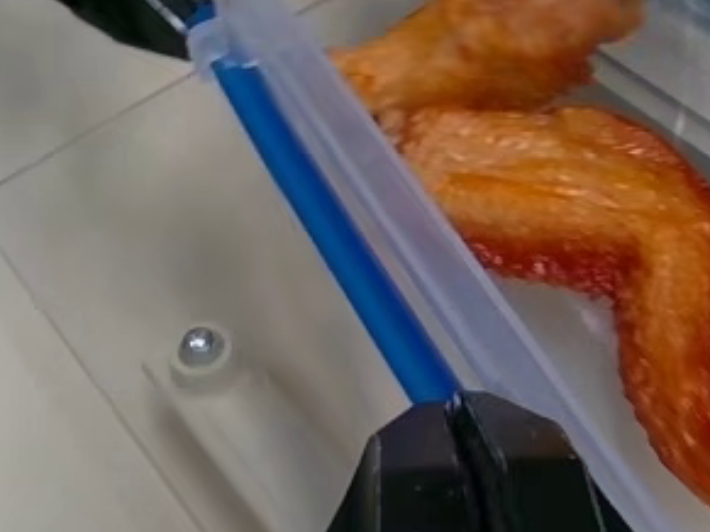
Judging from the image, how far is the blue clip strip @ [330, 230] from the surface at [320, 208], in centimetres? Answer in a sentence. The segment joining the blue clip strip @ [330, 230] and the surface at [320, 208] has a length of 0.4cm.
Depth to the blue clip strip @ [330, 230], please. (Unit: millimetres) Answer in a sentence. From the viewpoint of this photo, the blue clip strip @ [330, 230] is 126mm away.
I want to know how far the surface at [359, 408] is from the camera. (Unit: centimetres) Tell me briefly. The surface at [359, 408] appears at a camera distance of 19.3cm.
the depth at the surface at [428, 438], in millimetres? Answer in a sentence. From where the picture was taken, the surface at [428, 438] is about 79mm away.
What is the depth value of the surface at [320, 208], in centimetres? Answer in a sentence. The surface at [320, 208] has a depth from the camera of 12.9cm.
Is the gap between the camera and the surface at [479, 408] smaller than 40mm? No
